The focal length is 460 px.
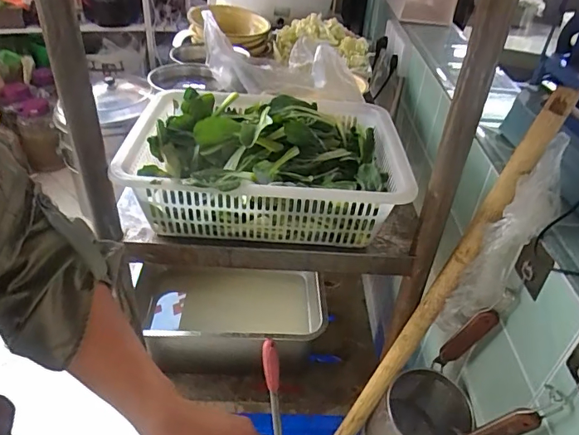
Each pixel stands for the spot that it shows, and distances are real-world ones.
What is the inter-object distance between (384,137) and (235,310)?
1.841 feet

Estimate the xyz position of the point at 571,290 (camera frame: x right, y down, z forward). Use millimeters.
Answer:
(304, 79, 501)

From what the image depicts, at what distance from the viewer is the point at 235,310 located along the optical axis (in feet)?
3.566

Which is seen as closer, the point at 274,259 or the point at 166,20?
the point at 274,259

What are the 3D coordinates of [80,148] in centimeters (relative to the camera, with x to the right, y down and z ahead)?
(-25.1, -8.3, 55.9)

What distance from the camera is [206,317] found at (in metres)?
1.099

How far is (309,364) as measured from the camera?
3.147 feet

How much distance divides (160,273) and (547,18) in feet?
5.072

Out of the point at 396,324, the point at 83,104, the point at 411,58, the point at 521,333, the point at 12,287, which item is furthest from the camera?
the point at 411,58

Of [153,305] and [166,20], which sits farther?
[166,20]

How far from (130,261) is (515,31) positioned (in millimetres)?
1624

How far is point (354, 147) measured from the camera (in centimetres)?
76.5

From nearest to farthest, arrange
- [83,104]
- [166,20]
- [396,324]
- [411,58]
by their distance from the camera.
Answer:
[83,104] < [396,324] < [411,58] < [166,20]

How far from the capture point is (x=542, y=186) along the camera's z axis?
54.7cm

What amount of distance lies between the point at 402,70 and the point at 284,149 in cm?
49.4

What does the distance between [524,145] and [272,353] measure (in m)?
0.533

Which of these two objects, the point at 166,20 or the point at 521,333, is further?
the point at 166,20

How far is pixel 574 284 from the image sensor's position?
1.623ft

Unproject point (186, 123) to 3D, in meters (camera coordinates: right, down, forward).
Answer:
(-0.170, -0.155, 0.766)

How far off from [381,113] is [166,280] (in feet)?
2.066

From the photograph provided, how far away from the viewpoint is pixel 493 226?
58.1 cm

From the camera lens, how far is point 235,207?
614 millimetres

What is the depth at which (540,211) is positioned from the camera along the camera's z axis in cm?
55.0
